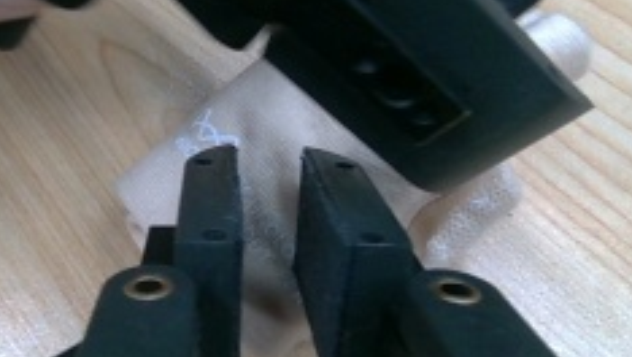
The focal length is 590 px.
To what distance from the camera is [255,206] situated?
10.4cm

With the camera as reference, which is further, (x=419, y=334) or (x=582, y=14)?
(x=582, y=14)

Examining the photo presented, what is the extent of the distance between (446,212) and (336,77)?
0.065 meters

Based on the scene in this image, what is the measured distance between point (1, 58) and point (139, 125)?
0.152 ft

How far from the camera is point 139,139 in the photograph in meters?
0.140

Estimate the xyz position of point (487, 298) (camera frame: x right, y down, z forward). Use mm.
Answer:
(19, 14, 71)

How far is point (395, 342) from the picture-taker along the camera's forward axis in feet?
0.247

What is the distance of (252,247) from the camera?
101 millimetres

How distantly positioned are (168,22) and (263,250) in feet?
0.284

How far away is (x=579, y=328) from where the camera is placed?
4.98 inches

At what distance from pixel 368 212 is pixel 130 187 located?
0.163 ft

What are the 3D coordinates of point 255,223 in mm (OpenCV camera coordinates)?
(-11, 8, 103)

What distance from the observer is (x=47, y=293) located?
0.388 ft

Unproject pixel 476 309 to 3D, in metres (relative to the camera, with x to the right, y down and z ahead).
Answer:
(0.018, 0.015, 0.069)

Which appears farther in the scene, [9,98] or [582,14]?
[582,14]

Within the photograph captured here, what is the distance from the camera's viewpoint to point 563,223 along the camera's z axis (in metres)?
0.139

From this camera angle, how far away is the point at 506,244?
13.4 cm

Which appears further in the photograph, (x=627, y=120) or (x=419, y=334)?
(x=627, y=120)

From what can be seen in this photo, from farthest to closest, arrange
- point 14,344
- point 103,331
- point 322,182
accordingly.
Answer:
point 14,344 > point 322,182 > point 103,331

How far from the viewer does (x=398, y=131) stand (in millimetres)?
77

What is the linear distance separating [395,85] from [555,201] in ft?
0.269

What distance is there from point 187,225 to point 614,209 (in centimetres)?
10.5

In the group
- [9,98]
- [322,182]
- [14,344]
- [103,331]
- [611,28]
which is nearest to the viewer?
[103,331]
